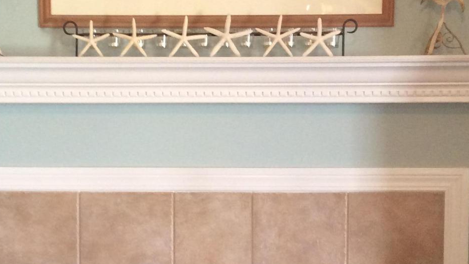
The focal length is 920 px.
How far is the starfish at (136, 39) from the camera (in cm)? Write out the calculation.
Endpoints: (114, 36), (156, 36)
Physical size: about 14.1 cm
Size in the image = 156 - 114 = 42 px
Depth = focal length * physical size / size in the image = 920 * 14.1 / 42 = 308.9 cm
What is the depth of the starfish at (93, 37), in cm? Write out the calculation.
Endpoints: (77, 56), (109, 32)
Physical size: about 13.3 cm
Size in the image = sqrt((109 - 77)^2 + (56 - 32)^2) = 40 px
Depth = focal length * physical size / size in the image = 920 * 13.3 / 40 = 305.9 cm
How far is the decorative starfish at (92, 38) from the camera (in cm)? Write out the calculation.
Endpoints: (77, 56), (109, 32)
Physical size: about 13.3 cm
Size in the image = sqrt((109 - 77)^2 + (56 - 32)^2) = 40 px
Depth = focal length * physical size / size in the image = 920 * 13.3 / 40 = 305.9 cm
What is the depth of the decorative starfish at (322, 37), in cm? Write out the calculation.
Endpoints: (299, 33), (340, 33)
Physical size: about 13.8 cm
Size in the image = 340 - 299 = 41 px
Depth = focal length * physical size / size in the image = 920 * 13.8 / 41 = 309.7 cm
